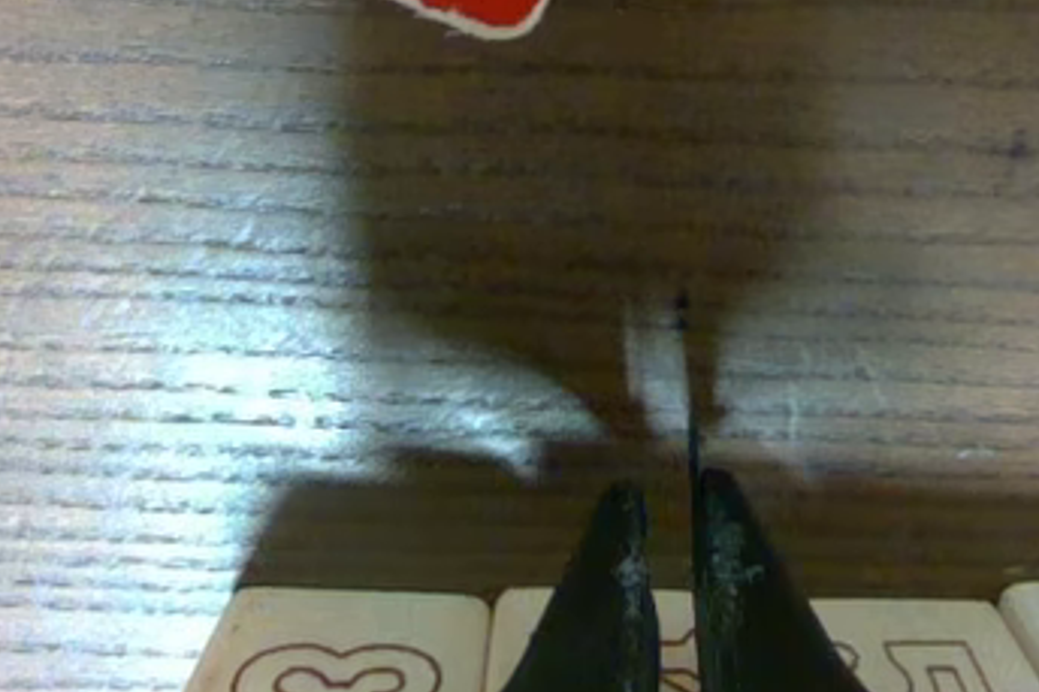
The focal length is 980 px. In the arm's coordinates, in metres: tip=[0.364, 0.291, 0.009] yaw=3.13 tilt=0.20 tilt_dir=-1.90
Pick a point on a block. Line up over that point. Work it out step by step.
Block: at (333, 669)
Spot straight below the gripper: (639, 483)
Gap right in the image ≈ -0.033 m
Gap up in the image ≈ -0.014 m
Image right, in the arm's axes = (cos(yaw), sin(yaw)) = (cos(3.13), sin(3.13)) = (-1.000, 0.012)
Image up, in the arm's axes = (-sin(yaw), cos(yaw)) = (-0.012, -1.000)
Move = gap right * image right + gap up * image up = -0.033 * (-1.000, 0.012) + (-0.014) * (-0.012, -1.000) = (0.033, 0.014) m
Goal = tip + move = (0.364, 0.291) + (0.033, 0.014) = (0.397, 0.305) m
Distance to move = sqrt(0.033^2 + 0.014^2) = 0.036 m
Already lined up (within 0.02 m)? 0.036 >= 0.02, so no
